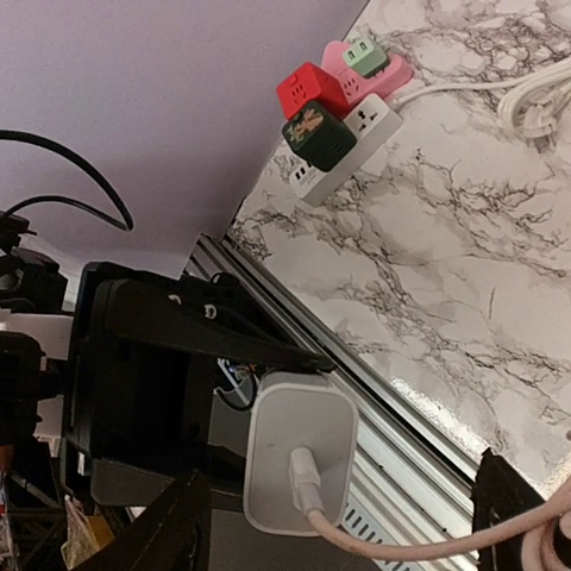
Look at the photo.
In the plane normal to the approach direction, the tool must move to align with the white power strip located at <372, 121> by 5.0 centimeters to the right and 5.7 centimeters up.
Relative to the camera, the white power strip located at <372, 121> sits at a depth of 45.1 centimeters.
